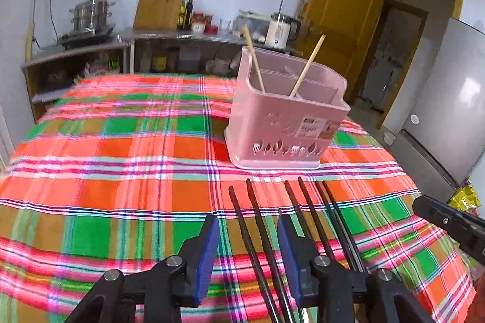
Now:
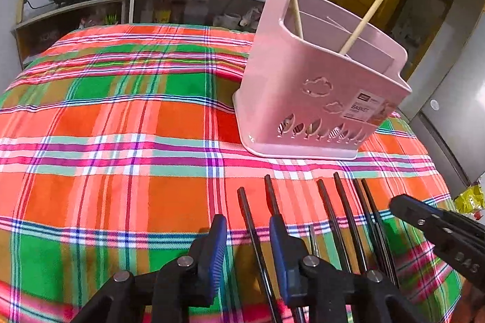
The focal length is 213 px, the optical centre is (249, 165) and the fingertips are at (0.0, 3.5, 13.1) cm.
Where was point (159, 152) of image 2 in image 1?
[177, 167]
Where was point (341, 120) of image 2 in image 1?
[297, 139]
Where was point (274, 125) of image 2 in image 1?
[250, 147]
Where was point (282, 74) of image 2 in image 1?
[250, 114]
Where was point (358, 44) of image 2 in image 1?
[305, 85]
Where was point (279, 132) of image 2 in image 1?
[254, 151]
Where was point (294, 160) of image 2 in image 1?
[268, 171]
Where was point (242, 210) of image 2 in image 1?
[231, 199]
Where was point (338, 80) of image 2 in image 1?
[286, 113]
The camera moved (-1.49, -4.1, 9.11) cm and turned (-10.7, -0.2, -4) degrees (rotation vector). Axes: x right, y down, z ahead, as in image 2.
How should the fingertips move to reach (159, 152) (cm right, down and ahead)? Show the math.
Same point in image 1: (177, 167)
Lens distortion: small
Without the rotation = (177, 167) rotated by (10.7, 0.2, 4) degrees = (178, 122)
Shift in y = 122 - 152 = -30 px
Pixels from centre = 122 - 165 = -43 px
Depth = (focal length * move down - pixels from centre * move ahead) / shift = (213 * (-4.1) - (-43) * 9.11) / (-30) = (-873.3 - (-391.73)) / (-30) = -481.57 / (-30) = 16.1 cm
Right of the camera ~ -7.2 cm
Down from the camera ~ -1.0 cm
From the fingertips = (right, down, depth) - fingertips = (-7.2, -1.0, 16.1) - (0.0, 3.5, 13.1) = (-7.2, -4.5, 3.0) cm
Between the fingers? no
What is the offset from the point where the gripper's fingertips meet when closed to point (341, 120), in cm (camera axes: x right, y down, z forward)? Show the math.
Same point in image 1: (297, 139)
Lens distortion: too large to triangulate
Depth by eye ~ 18.0 cm
Right of the camera ~ 8.5 cm
Down from the camera ~ -4.1 cm
From the fingertips = (right, down, depth) - fingertips = (8.5, -4.1, 18.0) - (0.0, 3.5, 13.1) = (8.5, -7.6, 4.9) cm
Between the fingers? no
